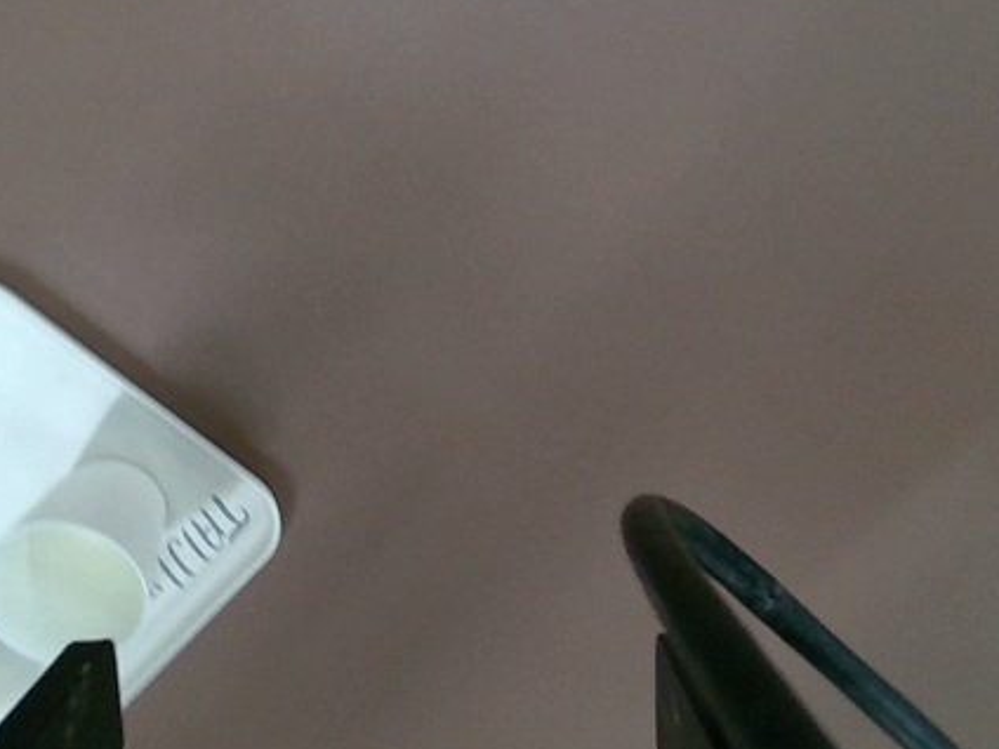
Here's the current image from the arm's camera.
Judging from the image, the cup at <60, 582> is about 0.102 m long.
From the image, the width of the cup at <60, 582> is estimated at 0.069 m.
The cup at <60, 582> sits 0.413 m from the camera.
